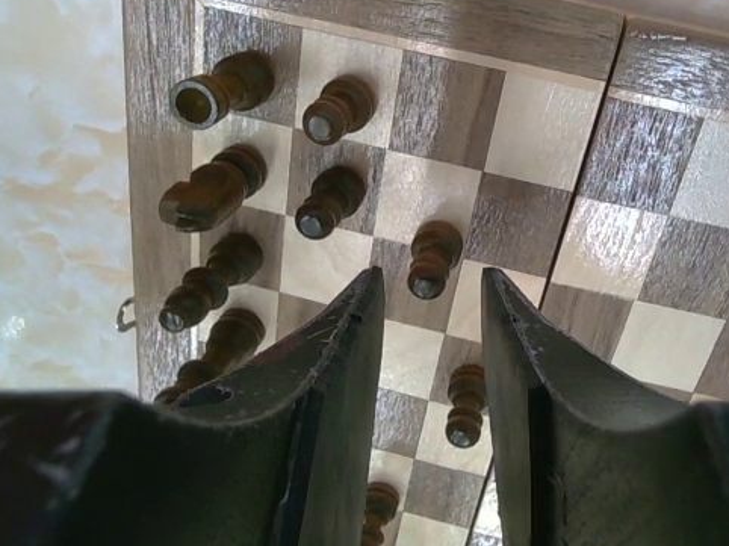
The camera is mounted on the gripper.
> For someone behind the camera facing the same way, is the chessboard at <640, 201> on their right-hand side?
yes
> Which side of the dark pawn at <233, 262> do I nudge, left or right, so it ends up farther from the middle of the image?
right
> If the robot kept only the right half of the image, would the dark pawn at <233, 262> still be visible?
no
